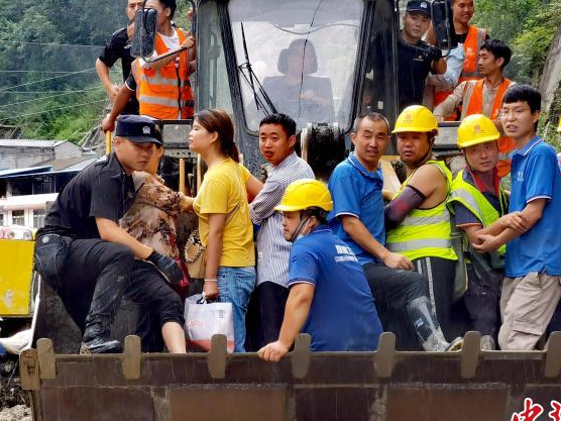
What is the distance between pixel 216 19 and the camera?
9530 mm

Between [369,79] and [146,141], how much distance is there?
3.06 meters

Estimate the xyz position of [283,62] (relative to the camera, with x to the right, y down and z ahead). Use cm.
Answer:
(2, -122, 938)

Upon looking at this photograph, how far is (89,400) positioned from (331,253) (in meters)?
1.50

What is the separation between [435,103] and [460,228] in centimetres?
345

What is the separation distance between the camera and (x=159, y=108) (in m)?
9.84

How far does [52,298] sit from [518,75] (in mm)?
22188

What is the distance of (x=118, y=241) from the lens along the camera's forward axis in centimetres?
666

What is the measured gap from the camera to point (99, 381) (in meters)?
5.95

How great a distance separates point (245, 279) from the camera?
267 inches

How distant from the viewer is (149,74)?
9769 mm

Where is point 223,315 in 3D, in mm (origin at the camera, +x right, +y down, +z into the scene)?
(-327, 602, 6523)

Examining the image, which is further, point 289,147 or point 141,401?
point 289,147

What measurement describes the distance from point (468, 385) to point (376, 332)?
586 millimetres

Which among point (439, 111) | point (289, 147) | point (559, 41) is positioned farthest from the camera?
point (559, 41)

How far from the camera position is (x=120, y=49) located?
1074 centimetres

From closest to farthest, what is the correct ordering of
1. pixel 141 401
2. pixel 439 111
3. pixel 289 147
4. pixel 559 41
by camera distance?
pixel 141 401 → pixel 289 147 → pixel 439 111 → pixel 559 41

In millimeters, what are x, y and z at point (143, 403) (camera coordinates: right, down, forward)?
(-719, 1013, 5987)

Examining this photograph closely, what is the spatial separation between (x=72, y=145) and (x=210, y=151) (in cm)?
6397

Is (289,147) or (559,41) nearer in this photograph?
(289,147)

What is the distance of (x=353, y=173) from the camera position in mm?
6919

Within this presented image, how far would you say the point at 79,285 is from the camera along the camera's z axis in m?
6.80

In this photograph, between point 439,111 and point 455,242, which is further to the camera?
point 439,111
